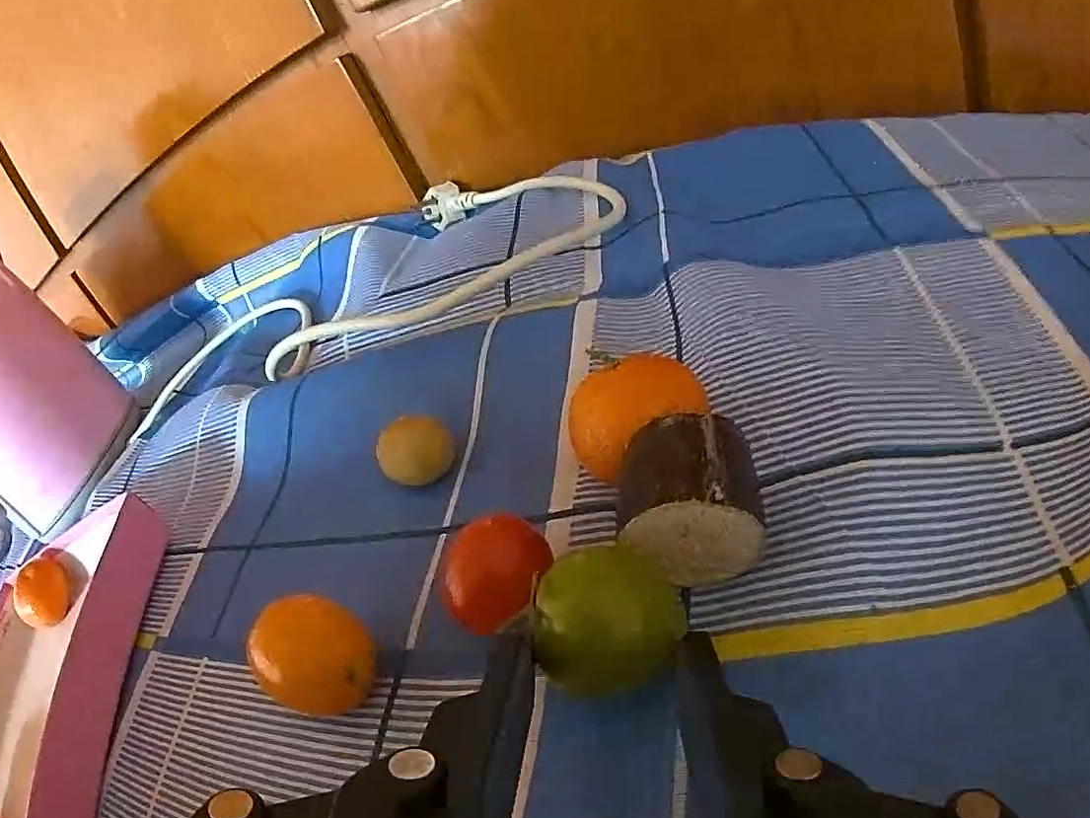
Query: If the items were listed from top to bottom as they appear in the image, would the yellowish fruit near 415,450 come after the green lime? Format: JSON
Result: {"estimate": "no"}
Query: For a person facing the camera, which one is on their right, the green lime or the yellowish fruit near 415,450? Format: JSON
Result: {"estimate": "the yellowish fruit"}
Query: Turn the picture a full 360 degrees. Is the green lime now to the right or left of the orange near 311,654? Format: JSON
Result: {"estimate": "right"}
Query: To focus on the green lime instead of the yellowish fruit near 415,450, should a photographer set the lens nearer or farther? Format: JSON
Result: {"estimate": "nearer"}
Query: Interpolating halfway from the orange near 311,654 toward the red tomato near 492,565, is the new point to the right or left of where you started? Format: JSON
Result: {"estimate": "right"}
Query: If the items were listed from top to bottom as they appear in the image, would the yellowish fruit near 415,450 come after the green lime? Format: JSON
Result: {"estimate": "no"}
